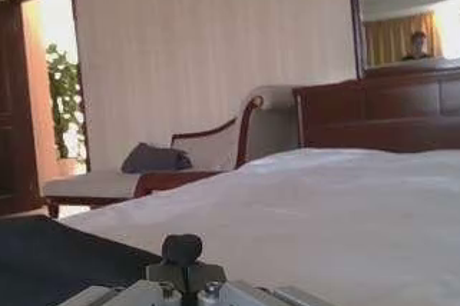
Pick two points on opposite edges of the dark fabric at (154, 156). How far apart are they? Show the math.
Actual span ≈ 45.4 cm
Edge pixels: (125, 159), (187, 154)
Span in pixels = √((187 − 125)² + (159 − 154)²) = 62 px
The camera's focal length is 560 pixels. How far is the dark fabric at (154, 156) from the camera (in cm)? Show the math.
Distance from the camera = focal length × actual span / span in pixels = 560 × 45.4 / 62 = 410.1 cm
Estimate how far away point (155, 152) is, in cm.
404.3
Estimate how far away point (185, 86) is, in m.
4.20
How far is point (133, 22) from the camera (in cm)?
445.1
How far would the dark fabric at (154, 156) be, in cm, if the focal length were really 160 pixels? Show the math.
Distance from the camera = focal length × actual span / span in pixels = 160 × 45.4 / 62 = 117.2 cm
